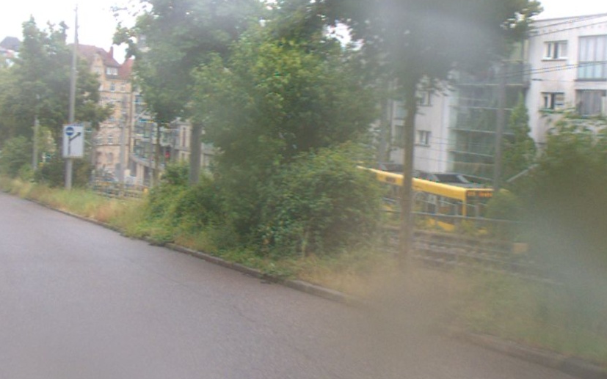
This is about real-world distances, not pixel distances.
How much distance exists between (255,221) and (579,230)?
11.8 m

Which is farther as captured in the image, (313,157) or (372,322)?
(313,157)

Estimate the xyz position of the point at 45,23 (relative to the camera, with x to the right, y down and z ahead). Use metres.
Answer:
(-13.54, -8.30, 62.40)

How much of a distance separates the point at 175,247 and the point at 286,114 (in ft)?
19.2

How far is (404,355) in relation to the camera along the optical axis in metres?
10.4

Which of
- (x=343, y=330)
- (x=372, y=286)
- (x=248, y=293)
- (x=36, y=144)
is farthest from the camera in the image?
(x=36, y=144)

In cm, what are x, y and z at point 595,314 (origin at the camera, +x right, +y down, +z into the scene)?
(258, 105, 1046)

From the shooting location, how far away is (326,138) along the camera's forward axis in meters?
20.9

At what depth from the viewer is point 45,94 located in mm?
59883

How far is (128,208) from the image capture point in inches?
1398

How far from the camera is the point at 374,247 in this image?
1760 centimetres

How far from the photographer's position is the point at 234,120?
69.2ft

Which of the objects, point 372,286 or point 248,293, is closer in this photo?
point 372,286

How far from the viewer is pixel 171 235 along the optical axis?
26732 mm

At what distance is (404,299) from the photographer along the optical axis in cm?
1356

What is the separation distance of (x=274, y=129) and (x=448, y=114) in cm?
5813

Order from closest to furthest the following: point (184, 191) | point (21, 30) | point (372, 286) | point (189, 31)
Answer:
1. point (372, 286)
2. point (189, 31)
3. point (184, 191)
4. point (21, 30)

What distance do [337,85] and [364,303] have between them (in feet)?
25.0

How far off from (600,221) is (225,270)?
34.4 ft

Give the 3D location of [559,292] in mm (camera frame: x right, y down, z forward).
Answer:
(2519, 969, 11629)

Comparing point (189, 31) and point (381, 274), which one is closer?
point (381, 274)

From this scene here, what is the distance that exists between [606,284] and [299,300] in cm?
507

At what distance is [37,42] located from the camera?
6072 cm
